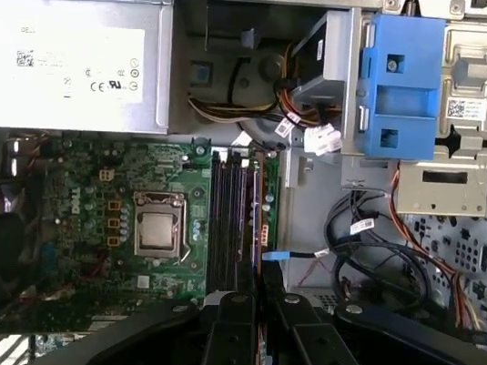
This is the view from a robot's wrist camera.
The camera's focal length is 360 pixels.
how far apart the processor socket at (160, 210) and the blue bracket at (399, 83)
Close to 24.6 cm.
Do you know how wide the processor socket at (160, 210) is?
4.9 cm, roughly.
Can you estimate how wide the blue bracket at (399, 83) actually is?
The blue bracket at (399, 83): about 4.6 cm.
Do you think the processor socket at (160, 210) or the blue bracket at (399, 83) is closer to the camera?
Pretty sure it's the blue bracket.
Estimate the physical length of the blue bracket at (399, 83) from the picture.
That's around 8.1 cm.
